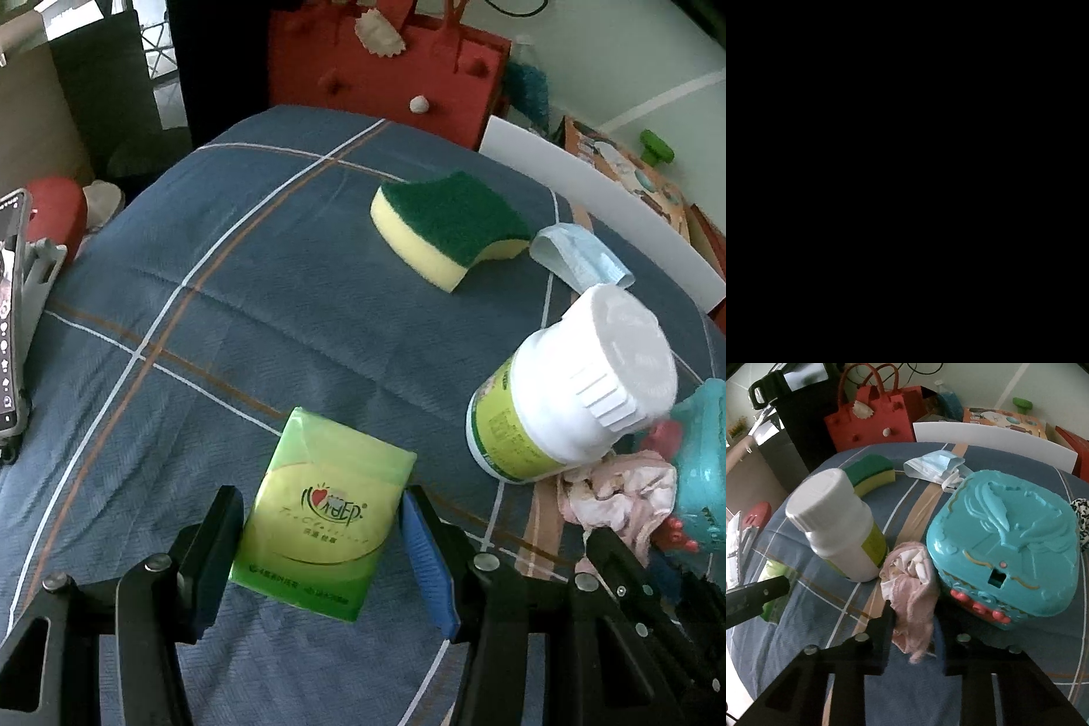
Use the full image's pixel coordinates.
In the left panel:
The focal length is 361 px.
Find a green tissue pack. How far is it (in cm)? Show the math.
Position in the image: (326, 516)
Edge pixels: (257, 492), (385, 543)
Apparent size = sqrt((385 - 257)^2 + (543 - 492)^2) = 138 px
Actual size ≈ 4.4 cm
Depth = focal length * actual size / apparent size = 361 * 4.4 / 138 = 11.5 cm
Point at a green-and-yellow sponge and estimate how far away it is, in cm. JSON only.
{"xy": [447, 228], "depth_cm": 17.7}
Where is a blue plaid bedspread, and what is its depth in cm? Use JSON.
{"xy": [259, 291], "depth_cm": 18.9}
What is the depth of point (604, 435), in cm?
9.3
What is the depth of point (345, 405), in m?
0.171
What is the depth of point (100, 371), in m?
0.169
